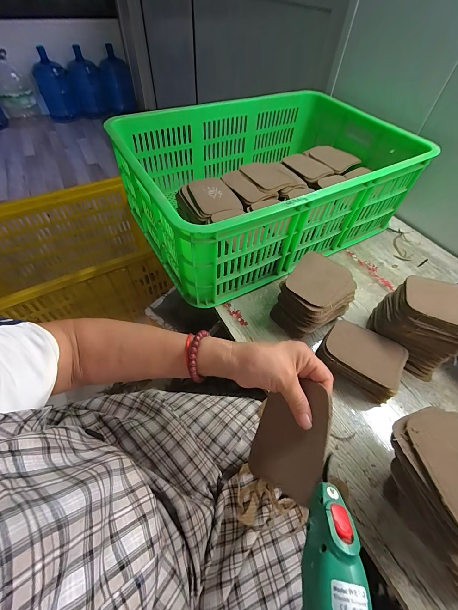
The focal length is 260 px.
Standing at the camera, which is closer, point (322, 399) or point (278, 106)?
point (322, 399)

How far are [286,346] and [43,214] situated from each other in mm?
1248

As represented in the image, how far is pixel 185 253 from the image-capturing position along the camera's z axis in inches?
16.01

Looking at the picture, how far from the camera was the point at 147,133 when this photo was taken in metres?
0.618

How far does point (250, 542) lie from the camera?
1.061ft

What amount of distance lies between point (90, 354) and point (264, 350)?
0.199m

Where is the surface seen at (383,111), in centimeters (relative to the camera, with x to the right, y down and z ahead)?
(56.6, -71.1, 95.2)

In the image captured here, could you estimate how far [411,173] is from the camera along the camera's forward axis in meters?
0.562

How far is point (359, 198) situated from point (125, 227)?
1.130 meters

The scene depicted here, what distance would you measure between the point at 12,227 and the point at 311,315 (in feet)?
4.038

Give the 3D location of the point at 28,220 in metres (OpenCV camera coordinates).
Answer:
(-0.845, -0.359, 1.097)

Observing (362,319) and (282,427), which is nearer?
(282,427)

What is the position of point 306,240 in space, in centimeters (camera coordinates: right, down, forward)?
(16.4, -13.5, 54.6)

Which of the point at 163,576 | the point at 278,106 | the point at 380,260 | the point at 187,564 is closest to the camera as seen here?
the point at 163,576

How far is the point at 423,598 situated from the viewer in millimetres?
291

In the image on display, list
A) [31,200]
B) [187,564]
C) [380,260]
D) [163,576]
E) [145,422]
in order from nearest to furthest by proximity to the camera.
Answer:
[163,576] → [187,564] → [145,422] → [380,260] → [31,200]

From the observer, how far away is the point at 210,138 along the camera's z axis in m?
0.706

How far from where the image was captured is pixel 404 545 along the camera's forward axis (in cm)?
31.6

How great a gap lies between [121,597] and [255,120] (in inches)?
36.44

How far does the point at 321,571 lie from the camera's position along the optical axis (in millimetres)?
182

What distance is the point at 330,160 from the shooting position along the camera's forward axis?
27.94 inches

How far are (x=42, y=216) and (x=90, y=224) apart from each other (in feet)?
0.642

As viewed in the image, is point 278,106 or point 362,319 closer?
point 362,319
